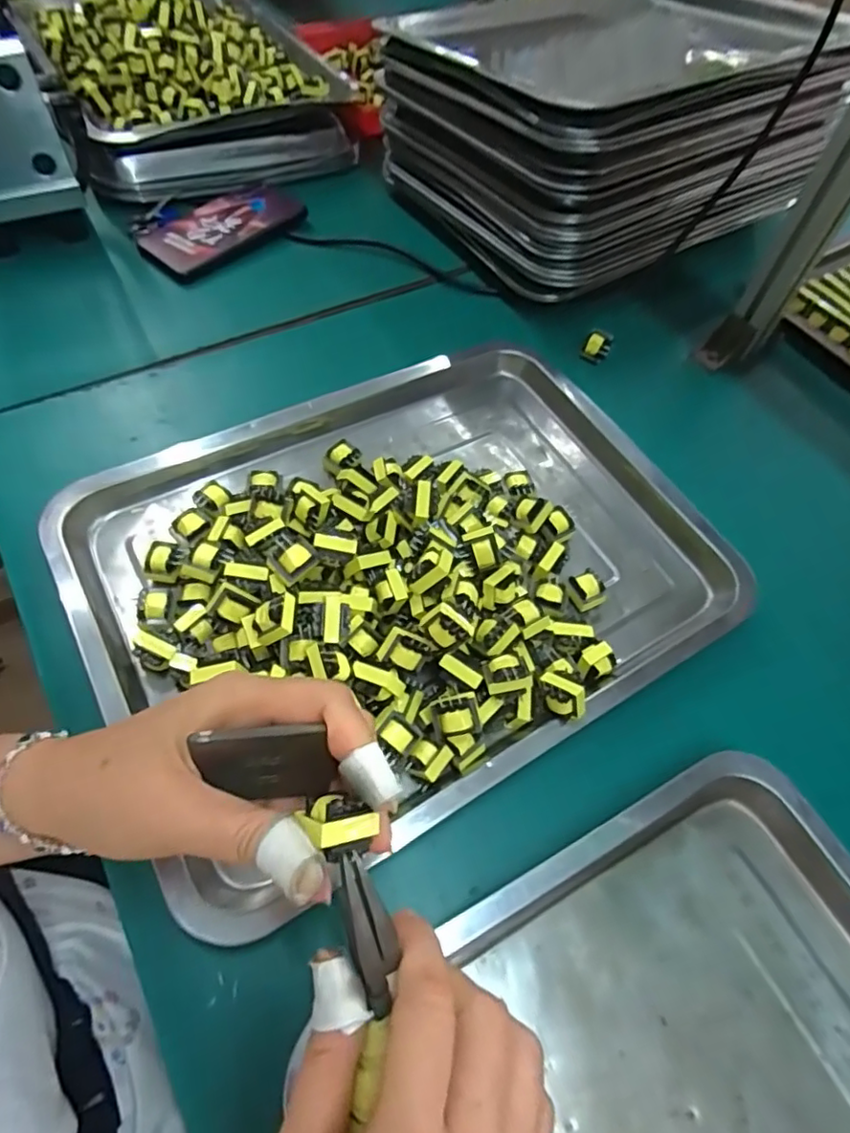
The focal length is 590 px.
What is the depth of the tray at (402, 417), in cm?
37.4
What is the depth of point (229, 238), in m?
0.560
